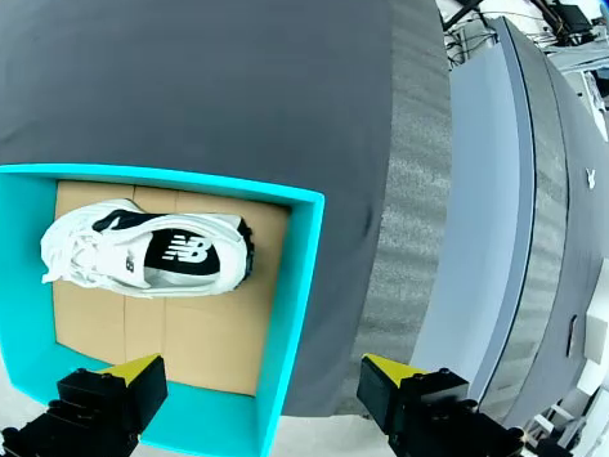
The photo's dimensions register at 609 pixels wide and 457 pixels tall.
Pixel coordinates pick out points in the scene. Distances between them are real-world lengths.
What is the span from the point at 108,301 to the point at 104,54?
40.1cm

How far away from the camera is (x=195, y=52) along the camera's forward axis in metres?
0.316

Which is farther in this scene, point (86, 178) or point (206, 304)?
point (206, 304)

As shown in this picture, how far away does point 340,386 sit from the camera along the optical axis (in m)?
0.382

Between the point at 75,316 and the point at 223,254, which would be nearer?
the point at 223,254

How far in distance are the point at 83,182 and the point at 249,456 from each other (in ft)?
1.394

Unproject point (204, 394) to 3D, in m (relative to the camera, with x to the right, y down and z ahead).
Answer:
(-0.140, 0.240, 0.321)

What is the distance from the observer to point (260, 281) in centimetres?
34.6

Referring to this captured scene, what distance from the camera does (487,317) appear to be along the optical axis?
0.512m

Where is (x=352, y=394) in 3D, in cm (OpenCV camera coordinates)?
(9.0, 27.5, 39.4)

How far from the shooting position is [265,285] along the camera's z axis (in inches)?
13.70

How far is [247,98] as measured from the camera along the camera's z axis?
335 millimetres

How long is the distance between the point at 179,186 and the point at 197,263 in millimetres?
89

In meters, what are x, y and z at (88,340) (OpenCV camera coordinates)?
(-0.333, 0.169, 0.297)

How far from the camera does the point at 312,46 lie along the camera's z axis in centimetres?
34.9

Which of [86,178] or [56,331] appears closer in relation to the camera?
[86,178]

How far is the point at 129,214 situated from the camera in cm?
25.3

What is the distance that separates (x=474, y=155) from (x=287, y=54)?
36.9cm

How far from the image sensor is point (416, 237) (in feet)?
1.300

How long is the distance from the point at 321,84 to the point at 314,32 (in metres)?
0.102
